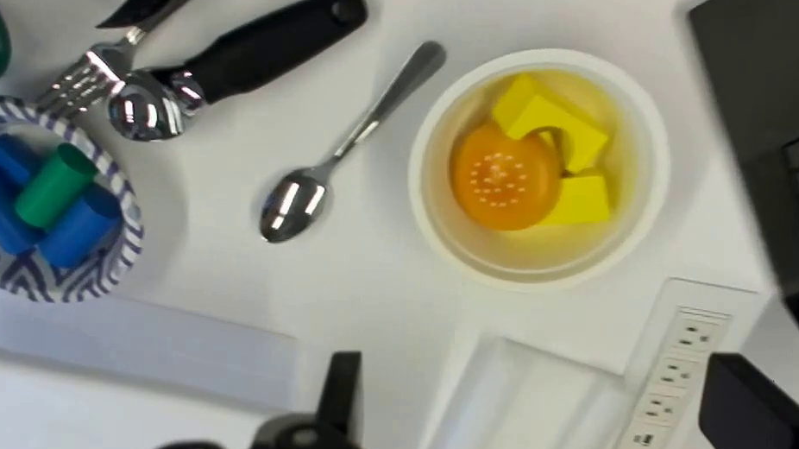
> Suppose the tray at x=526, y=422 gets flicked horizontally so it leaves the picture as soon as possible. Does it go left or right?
right
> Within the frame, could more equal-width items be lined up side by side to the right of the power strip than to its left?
no
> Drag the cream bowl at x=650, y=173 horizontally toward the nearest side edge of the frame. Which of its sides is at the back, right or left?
left
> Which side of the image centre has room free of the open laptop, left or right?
left
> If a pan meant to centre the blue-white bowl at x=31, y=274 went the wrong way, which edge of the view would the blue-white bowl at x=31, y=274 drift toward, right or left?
left
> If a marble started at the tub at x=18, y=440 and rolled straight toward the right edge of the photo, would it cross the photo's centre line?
yes
